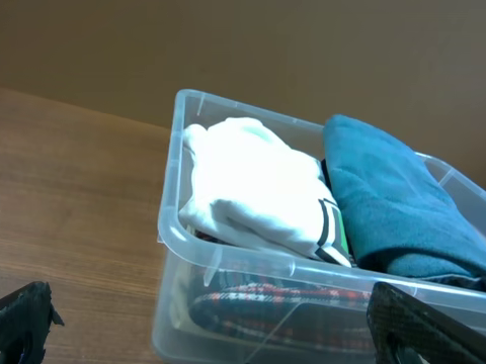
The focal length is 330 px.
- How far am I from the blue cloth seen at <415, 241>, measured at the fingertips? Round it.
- 0.23 meters
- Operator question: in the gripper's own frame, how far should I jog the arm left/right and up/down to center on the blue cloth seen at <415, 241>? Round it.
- 0.16 meters right, 0.08 meters down
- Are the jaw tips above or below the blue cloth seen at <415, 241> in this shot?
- below
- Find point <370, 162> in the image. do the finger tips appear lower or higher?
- lower
